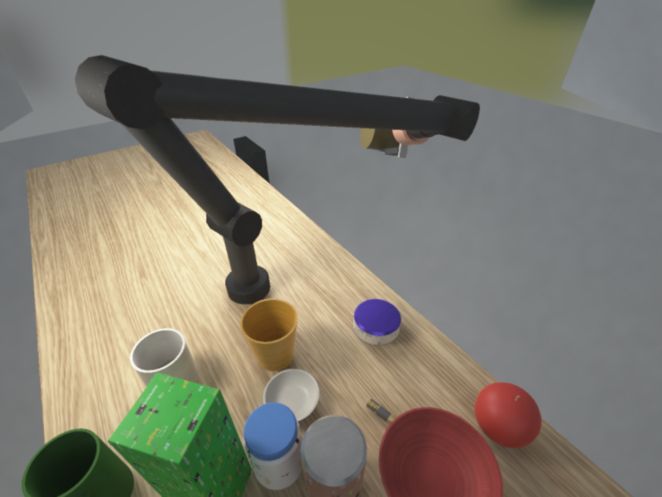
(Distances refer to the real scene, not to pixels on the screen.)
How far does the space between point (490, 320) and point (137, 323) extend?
1547 mm

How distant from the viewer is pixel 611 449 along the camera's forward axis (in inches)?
49.00

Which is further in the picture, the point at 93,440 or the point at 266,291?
the point at 266,291

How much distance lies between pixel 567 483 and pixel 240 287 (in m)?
0.583

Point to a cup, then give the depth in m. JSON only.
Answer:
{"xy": [268, 328], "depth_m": 0.606}

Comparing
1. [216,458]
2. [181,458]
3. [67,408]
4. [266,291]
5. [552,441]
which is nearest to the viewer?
[181,458]

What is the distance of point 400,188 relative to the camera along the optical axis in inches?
105.23

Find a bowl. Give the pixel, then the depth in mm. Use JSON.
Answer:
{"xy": [293, 392], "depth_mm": 548}

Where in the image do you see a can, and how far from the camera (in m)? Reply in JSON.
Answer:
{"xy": [333, 457], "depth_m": 0.379}

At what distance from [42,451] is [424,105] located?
0.695 meters

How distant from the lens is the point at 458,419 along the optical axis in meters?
0.474

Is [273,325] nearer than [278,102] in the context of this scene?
No

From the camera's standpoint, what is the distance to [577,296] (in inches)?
71.12

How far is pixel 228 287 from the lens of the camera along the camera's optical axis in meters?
0.683

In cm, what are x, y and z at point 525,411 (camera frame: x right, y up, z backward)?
(25.1, -21.1, -45.3)

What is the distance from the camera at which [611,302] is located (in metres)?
1.775

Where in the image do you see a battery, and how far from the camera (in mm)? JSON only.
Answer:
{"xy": [381, 412], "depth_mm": 514}

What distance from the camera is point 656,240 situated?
2.164 metres

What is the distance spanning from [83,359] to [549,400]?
1566 mm

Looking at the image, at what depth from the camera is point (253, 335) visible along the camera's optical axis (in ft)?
1.910

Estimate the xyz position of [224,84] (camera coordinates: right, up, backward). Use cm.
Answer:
(-13.1, 20.3, -43.1)
